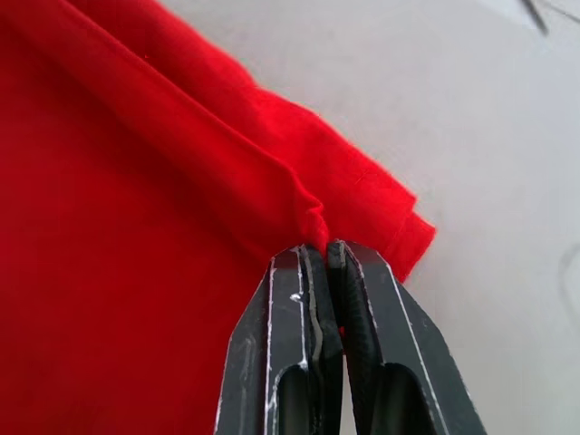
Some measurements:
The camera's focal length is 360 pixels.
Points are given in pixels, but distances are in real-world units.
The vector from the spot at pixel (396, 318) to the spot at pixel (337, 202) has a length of 4.9 cm.
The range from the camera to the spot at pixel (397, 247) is 10.6 cm.
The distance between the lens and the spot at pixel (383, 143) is 13.1 cm.
